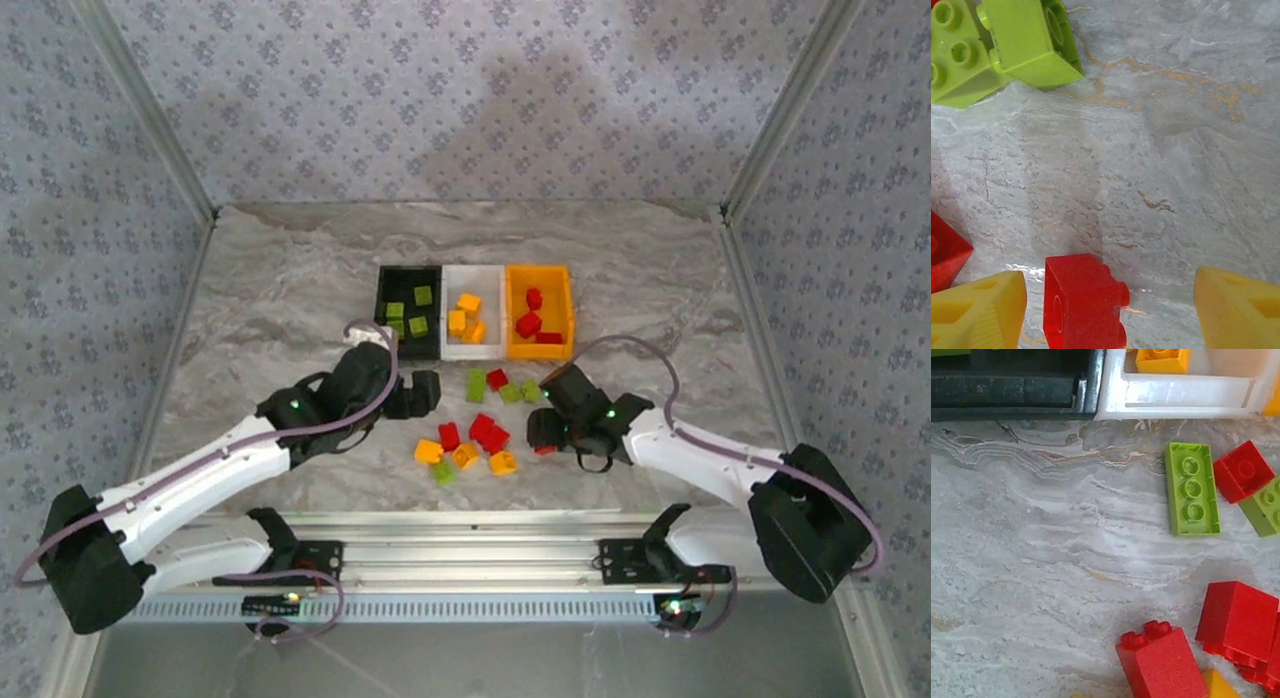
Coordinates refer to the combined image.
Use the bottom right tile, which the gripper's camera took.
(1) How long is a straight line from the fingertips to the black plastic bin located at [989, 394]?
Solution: 16.5 centimeters from the fingertips.
